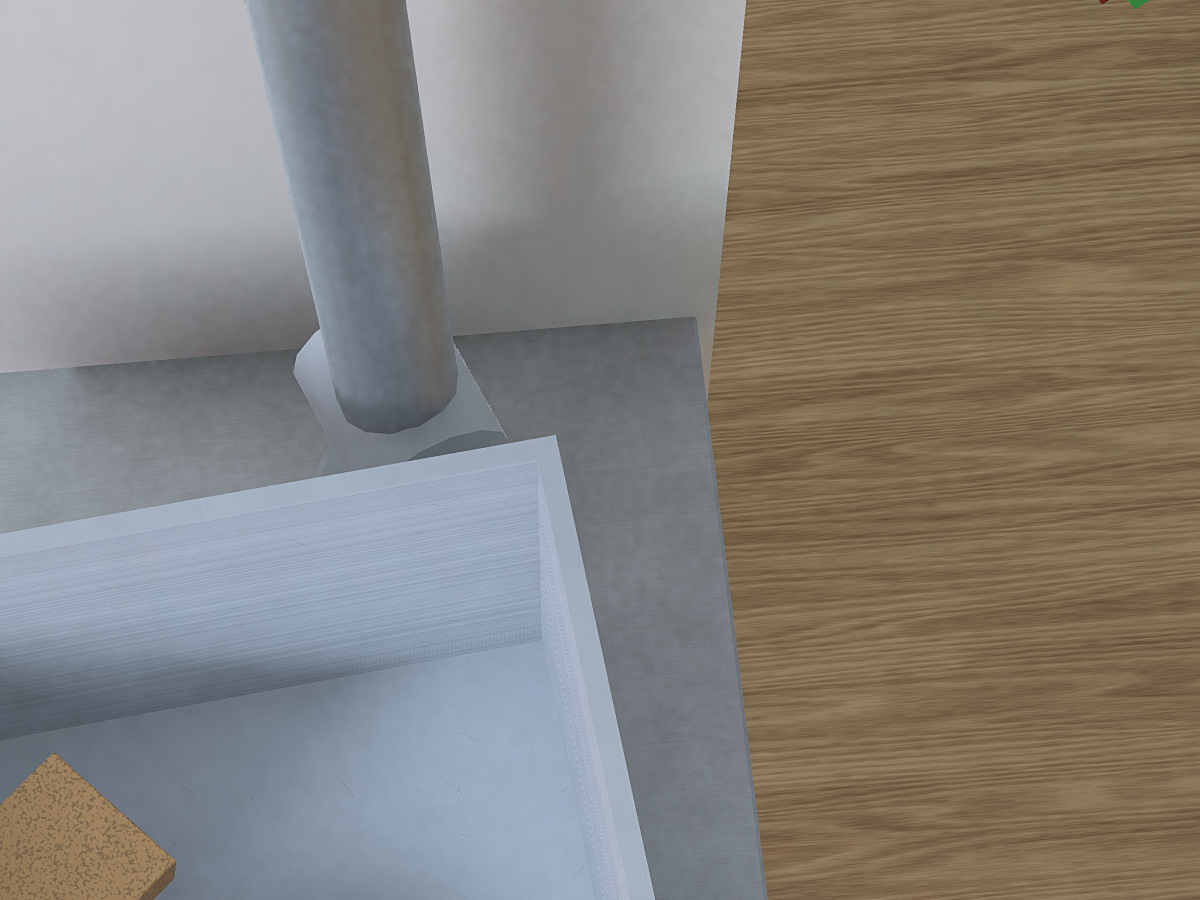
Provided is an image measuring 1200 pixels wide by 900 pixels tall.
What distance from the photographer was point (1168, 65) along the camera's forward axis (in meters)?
2.702

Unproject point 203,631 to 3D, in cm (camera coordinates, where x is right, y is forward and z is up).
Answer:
(-18.3, 137.7, -8.4)

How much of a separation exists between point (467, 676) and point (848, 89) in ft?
4.363

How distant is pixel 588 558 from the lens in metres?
1.496

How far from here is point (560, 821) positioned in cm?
143.6

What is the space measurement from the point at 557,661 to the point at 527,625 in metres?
0.072

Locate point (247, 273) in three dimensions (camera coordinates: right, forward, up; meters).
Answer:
(-0.173, 1.464, 0.087)

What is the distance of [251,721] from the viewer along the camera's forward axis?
57.30 inches

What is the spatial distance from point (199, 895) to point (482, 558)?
220 millimetres

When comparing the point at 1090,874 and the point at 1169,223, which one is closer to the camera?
the point at 1090,874

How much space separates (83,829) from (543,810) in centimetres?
23.4

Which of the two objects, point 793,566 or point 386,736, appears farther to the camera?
point 793,566

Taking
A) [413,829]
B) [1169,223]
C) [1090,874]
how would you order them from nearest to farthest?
[413,829], [1090,874], [1169,223]

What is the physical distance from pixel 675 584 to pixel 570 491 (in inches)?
2.88

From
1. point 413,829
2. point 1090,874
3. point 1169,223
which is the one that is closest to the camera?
point 413,829

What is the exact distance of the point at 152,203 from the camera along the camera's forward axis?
139.3cm

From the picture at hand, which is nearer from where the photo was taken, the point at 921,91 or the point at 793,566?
the point at 793,566

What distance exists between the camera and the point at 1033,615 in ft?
8.130

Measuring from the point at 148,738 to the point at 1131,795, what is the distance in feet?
3.839

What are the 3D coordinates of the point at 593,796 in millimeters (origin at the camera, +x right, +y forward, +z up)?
(-3, 1302, -152)

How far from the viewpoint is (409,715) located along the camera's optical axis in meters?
1.457

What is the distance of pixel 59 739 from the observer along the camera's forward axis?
1.451 m

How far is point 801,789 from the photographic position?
241.3 cm
